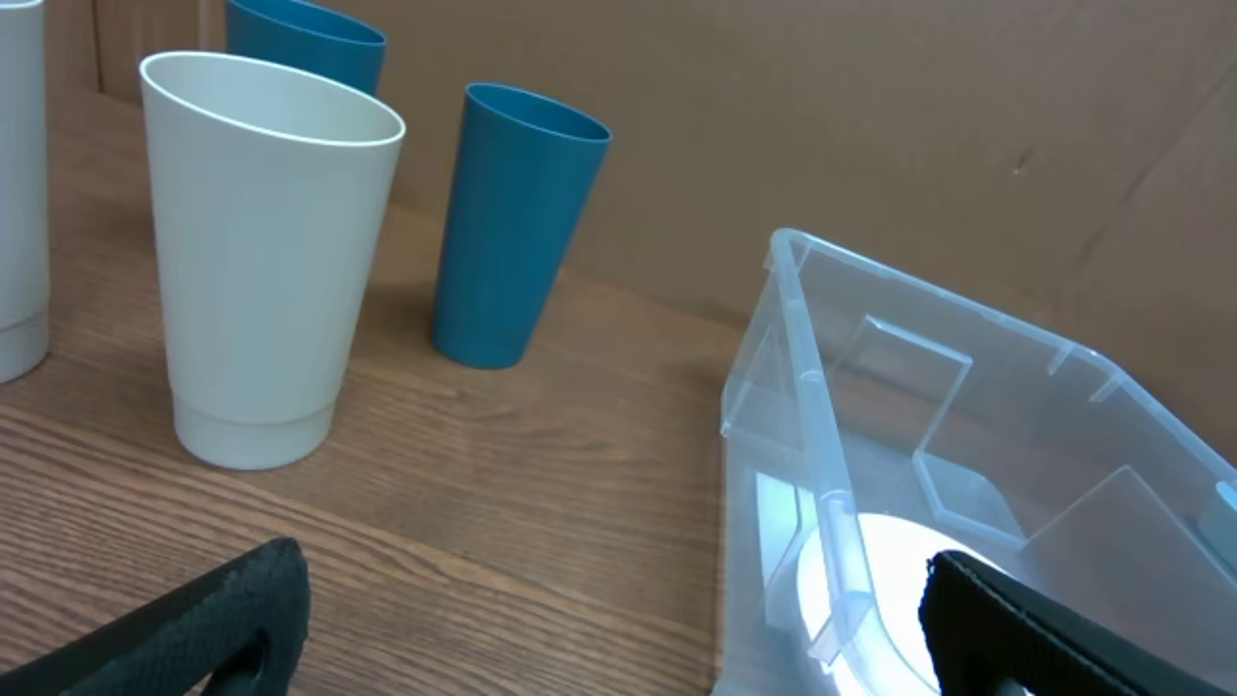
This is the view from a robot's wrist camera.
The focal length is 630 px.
From this photo, how wide is the blue cup located at (x=530, y=155)? (Unit: meters) Answer: about 0.073 m
The length of the blue cup located at (x=530, y=155) is what? (Unit: meters) Answer: about 0.180 m
how far the blue cup located at (x=530, y=155) from the container located at (x=934, y=432)
(Unit: meters) Answer: about 0.393 m
Is the blue cup located at (x=530, y=155) or is the container located at (x=934, y=432) the farther one from the camera? Answer: the container
